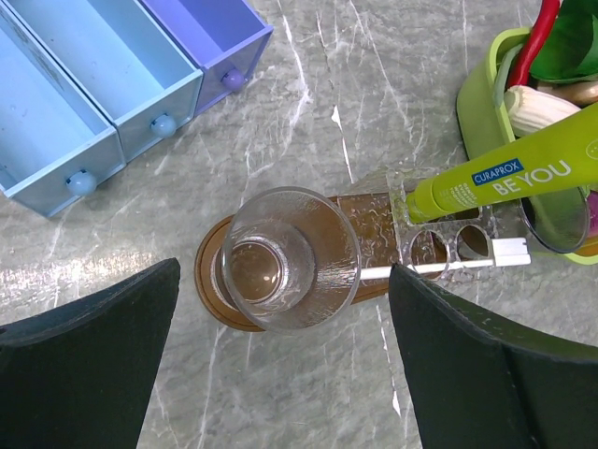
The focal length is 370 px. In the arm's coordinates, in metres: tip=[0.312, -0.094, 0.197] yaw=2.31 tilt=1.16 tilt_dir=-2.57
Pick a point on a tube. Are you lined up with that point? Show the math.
Tube: pixel (553, 159)
Where the gripper would land if it went straight down: (220, 293)
Offset right in the image ≈ 0.128 m
Offset up in the image ≈ 0.059 m
Image right, in the arm's axes = (cos(yaw), sin(yaw)) = (cos(2.31), sin(2.31)) = (-0.674, 0.739)
Image up, in the arm's axes = (-sin(yaw), cos(yaw)) = (-0.739, -0.674)
Move = offset right · image right + offset up · image up = 0.128 · (-0.674, 0.739) + 0.059 · (-0.739, -0.674) = (-0.130, 0.055) m
New position = tip + move = (0.312, -0.094) + (-0.130, 0.055) = (0.182, -0.039) m
Distance to move = √((-0.130)² + 0.055²) = 0.141 m
Lined up (within 0.02 m)? 0.141 ≥ 0.02, so no
